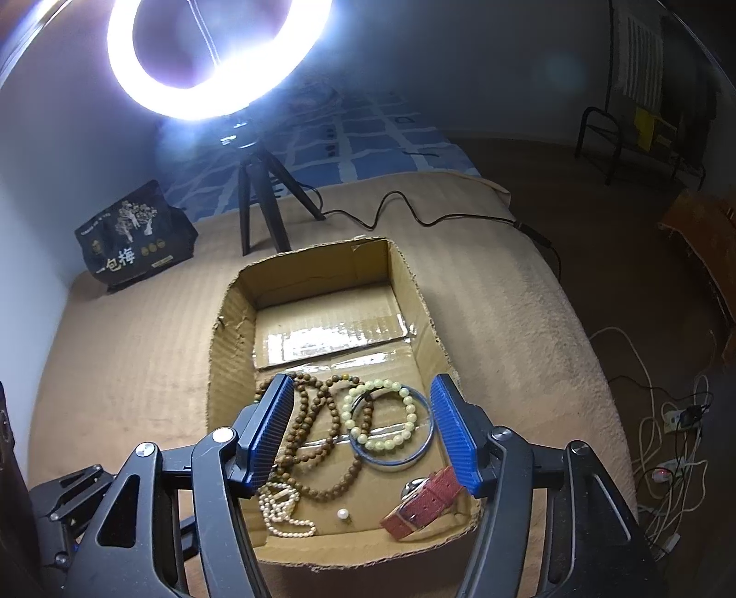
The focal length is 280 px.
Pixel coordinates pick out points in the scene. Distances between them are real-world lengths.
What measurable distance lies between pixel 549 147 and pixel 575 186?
49.7 cm

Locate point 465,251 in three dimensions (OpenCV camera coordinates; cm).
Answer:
(12.8, -6.7, 33.2)

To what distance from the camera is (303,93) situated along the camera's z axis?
768 mm

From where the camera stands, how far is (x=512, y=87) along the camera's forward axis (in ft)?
3.462

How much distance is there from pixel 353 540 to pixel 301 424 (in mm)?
107

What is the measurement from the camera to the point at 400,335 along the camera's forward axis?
26.5 cm

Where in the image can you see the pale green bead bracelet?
[379,413]

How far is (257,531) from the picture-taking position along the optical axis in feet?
0.506

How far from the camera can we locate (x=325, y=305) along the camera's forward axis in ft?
0.983

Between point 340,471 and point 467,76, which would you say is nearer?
point 340,471

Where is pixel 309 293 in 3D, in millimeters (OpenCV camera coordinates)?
(-58, -13, 306)

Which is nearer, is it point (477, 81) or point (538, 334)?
point (538, 334)

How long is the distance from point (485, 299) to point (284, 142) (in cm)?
76.8

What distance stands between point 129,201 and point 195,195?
0.325m

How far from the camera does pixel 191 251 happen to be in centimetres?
41.6

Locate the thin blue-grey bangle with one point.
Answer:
(426, 444)

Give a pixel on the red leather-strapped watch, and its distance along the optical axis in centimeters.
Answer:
[420, 503], 12.8 centimeters

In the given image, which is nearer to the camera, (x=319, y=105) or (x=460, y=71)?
(x=319, y=105)

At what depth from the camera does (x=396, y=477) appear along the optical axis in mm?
187

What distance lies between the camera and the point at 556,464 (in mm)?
61
